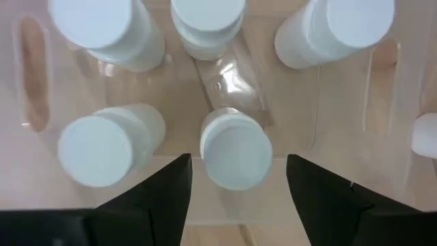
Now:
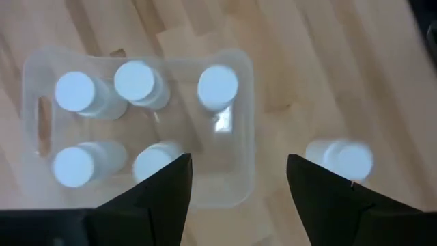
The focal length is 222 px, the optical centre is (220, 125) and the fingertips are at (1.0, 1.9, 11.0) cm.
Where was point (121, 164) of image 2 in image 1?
[160, 141]
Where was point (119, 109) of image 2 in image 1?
[158, 54]
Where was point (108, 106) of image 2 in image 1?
[145, 46]
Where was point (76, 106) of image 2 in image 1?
[96, 38]
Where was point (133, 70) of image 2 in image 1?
out of view
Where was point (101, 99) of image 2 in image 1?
[138, 30]
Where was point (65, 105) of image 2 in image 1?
[74, 36]
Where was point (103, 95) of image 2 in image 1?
[141, 23]
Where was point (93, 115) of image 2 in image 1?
[121, 58]
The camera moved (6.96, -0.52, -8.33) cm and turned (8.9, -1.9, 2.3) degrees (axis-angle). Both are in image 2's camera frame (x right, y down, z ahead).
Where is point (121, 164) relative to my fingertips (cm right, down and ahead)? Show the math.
Same point in image 1: (160, 141)
Lens distortion: small
Without the rotation = (160, 141) rotated by (-8.9, 1.9, -2.3) degrees = (168, 178)
Disparity in x = 168 - 121 = 47 px
Pixels from centre = 168 - 220 = -52 px
Depth = (focal length * move right - pixels from centre * move ahead) / disparity = (222 * 6.96 - (-52) * (-8.33)) / 47 = (1545.12 - 433.16) / 47 = 1111.96 / 47 = 23.7 cm
Right of the camera = (x - centre x) * depth / focal length = (121 - 220) * 23.7 / 222 = -10.6 cm
Down from the camera = (y - centre y) * depth / focal length = (164 - 125) * 23.7 / 222 = 4.2 cm
From the fingertips = (right, down, depth) - fingertips = (-10.6, 4.2, 23.7) - (1.0, 1.9, 11.0) = (-11.6, 2.3, 12.7) cm
Would closing now pinch that exact spot? no
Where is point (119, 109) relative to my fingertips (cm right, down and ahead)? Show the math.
Same point in image 1: (158, 54)
Lens distortion: small
Without the rotation = (158, 54) rotated by (-8.9, 1.9, -2.3) degrees = (166, 93)
Disparity in x = 166 - 119 = 47 px
Pixels from centre = 166 - 220 = -54 px
Depth = (focal length * move right - pixels from centre * move ahead) / disparity = (222 * 6.96 - (-54) * (-8.33)) / 47 = (1545.12 - 449.82) / 47 = 1095.3 / 47 = 23.3 cm
Right of the camera = (x - centre x) * depth / focal length = (119 - 220) * 23.3 / 222 = -10.6 cm
Down from the camera = (y - centre y) * depth / focal length = (109 - 125) * 23.3 / 222 = -1.7 cm
From the fingertips = (right, down, depth) - fingertips = (-10.6, -1.7, 23.3) - (1.0, 1.9, 11.0) = (-11.6, -3.6, 12.3) cm
Would closing now pinch that exact spot? no
